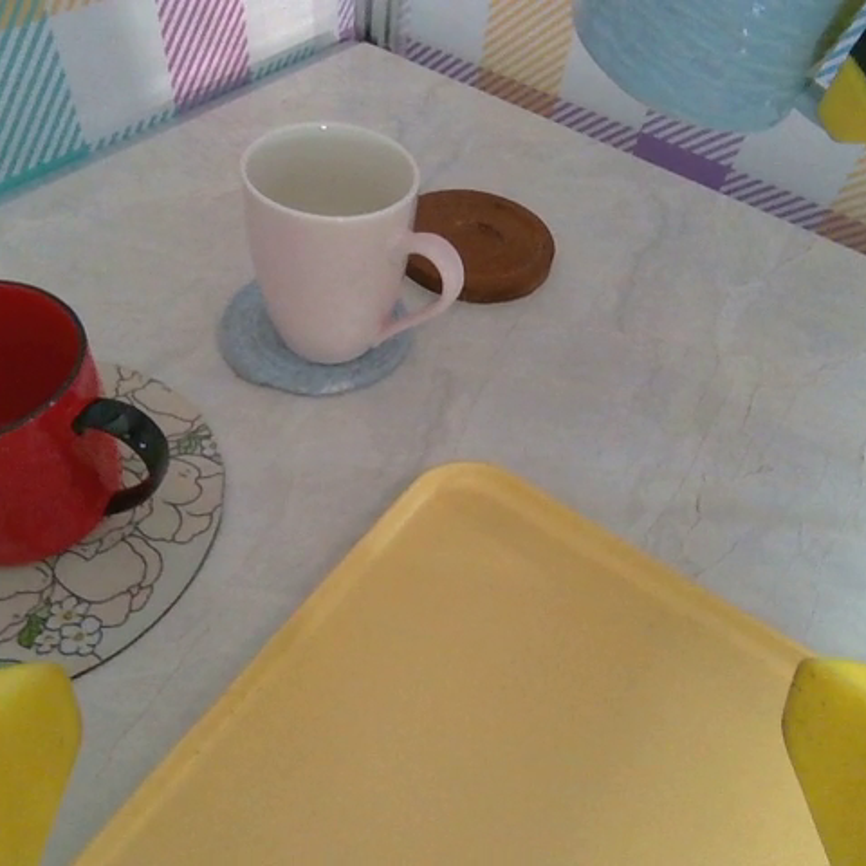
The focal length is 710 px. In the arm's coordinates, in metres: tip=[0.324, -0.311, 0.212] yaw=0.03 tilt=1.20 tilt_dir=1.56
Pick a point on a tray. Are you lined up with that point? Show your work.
Tray: at (489, 722)
Going straight down, the gripper lands: below the picture
Offset right in the picture ≈ 0.044 m
Offset up in the picture ≈ 0.068 m
Picture right, in the arm's axes = (cos(yaw), sin(yaw)) = (cos(0.03), sin(0.03)) = (1.000, 0.030)
Picture up, in the arm's axes = (-sin(yaw), cos(yaw)) = (-0.030, 1.000)
Move = offset right · picture right + offset up · picture up = 0.044 · (1.000, 0.030) + 0.068 · (-0.030, 1.000) = (0.042, 0.069) m
New position = tip + move = (0.324, -0.311) + (0.042, 0.069) = (0.366, -0.242) m
Length of the move = √(0.042² + 0.069²) = 0.081 m
Lined up (within 0.02 m)? 0.081 ≥ 0.02, so no
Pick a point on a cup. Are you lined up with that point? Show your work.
Cup: at (706, 55)
Going straight down, the gripper lands: below the picture
Offset right in the picture ≈ 0.098 m
Offset up in the picture ≈ 0.228 m
Picture right, in the arm's axes = (cos(yaw), sin(yaw)) = (cos(0.03), sin(0.03)) = (1.000, 0.030)
Picture up, in the arm's axes = (-sin(yaw), cos(yaw)) = (-0.030, 1.000)
Move = offset right · picture right + offset up · picture up = 0.098 · (1.000, 0.030) + 0.228 · (-0.030, 1.000) = (0.091, 0.231) m
New position = tip + move = (0.324, -0.311) + (0.091, 0.231) = (0.415, -0.080) m
Length of the move = √(0.091² + 0.231²) = 0.248 m
Lined up (within 0.02 m)? 0.248 ≥ 0.02, so no
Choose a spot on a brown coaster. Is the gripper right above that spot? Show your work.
Brown coaster: at (480, 244)
Going straight down, the gripper lands: below the picture
Offset right in the picture ≈ 0.054 m
Offset up in the picture ≈ 0.373 m
Picture right, in the arm's axes = (cos(yaw), sin(yaw)) = (cos(0.03), sin(0.03)) = (1.000, 0.030)
Picture up, in the arm's axes = (-sin(yaw), cos(yaw)) = (-0.030, 1.000)
Move = offset right · picture right + offset up · picture up = 0.054 · (1.000, 0.030) + 0.373 · (-0.030, 1.000) = (0.043, 0.375) m
New position = tip + move = (0.324, -0.311) + (0.043, 0.375) = (0.367, 0.064) m
Length of the move = √(0.043² + 0.375²) = 0.377 m
Lined up (within 0.02 m)? 0.377 ≥ 0.02, so no
